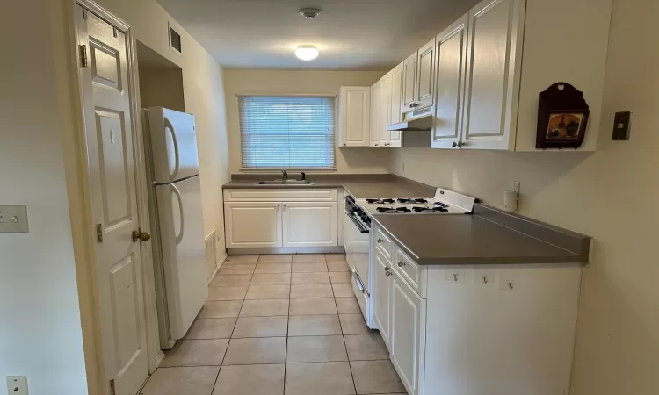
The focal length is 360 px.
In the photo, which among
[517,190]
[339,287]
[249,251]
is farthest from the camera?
[249,251]

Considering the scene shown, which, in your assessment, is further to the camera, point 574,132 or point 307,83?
point 307,83

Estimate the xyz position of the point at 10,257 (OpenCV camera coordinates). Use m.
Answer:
(-1.32, 0.25, 1.48)

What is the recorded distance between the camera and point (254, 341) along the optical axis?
2.58 meters

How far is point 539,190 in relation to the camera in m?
1.86

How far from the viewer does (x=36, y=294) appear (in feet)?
4.95

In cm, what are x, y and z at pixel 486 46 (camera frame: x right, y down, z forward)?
(76, -73, 172)

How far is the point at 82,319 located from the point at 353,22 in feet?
8.50

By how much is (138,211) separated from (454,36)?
211 cm

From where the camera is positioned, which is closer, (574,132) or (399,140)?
(574,132)

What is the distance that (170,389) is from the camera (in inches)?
82.5

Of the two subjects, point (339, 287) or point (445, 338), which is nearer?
point (445, 338)

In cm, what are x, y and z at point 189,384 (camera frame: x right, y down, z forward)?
(-84, 112, 214)

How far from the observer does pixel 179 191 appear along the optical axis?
244 centimetres

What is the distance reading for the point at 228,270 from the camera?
159 inches

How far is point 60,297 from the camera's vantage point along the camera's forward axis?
1516 mm

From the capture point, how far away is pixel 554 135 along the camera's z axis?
1.45 metres

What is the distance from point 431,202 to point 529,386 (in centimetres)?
165

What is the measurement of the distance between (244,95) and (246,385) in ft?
11.7

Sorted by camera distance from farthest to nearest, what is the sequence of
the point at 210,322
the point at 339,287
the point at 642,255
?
the point at 339,287
the point at 210,322
the point at 642,255

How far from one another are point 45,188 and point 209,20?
1891 mm

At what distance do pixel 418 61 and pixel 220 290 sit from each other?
2712 millimetres

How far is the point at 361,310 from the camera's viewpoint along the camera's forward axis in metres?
2.98
